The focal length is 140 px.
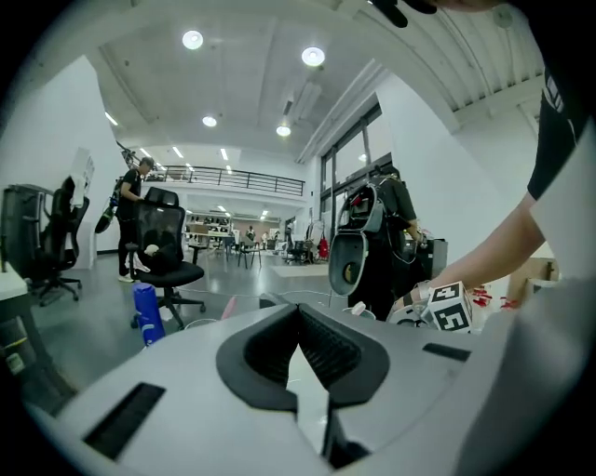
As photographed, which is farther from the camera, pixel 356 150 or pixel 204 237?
pixel 356 150

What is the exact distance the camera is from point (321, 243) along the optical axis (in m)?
4.577

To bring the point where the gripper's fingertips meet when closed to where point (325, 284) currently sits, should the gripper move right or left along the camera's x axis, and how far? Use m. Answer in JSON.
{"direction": "right", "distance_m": 0.536}

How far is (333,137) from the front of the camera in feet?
14.563

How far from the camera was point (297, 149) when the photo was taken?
6.264 meters

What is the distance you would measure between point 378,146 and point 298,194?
13.859 feet

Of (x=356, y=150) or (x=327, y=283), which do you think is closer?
(x=327, y=283)

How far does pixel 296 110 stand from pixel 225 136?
3348 mm

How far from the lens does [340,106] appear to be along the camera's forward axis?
3.300 metres

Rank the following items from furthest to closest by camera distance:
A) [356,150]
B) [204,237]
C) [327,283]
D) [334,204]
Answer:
1. [334,204]
2. [356,150]
3. [327,283]
4. [204,237]

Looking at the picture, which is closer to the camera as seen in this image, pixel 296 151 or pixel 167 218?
pixel 167 218

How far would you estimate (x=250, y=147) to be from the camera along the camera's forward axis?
5.701m

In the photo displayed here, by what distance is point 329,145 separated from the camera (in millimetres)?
4959

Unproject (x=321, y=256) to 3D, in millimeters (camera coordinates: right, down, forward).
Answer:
(832, 685, 4505)

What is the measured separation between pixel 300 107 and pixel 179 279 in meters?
5.769

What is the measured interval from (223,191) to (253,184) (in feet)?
4.562

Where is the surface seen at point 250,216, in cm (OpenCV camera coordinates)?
(-239.6, -101.2, 726.8)

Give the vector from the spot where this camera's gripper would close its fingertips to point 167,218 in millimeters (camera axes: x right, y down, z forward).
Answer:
(-1275, -213, 990)

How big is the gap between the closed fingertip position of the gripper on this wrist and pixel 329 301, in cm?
192.4

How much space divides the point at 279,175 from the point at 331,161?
257.5 cm

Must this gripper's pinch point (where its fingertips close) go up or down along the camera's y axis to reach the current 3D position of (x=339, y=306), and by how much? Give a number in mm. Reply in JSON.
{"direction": "down", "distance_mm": 858}

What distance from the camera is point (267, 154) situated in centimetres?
625.9

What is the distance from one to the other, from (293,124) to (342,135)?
1992mm

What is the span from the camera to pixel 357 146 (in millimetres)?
3759

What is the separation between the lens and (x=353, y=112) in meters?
3.207

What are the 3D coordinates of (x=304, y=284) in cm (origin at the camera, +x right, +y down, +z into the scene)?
(16.3, 90.4, 251.4)

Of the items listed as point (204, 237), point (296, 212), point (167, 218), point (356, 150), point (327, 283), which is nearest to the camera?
point (167, 218)
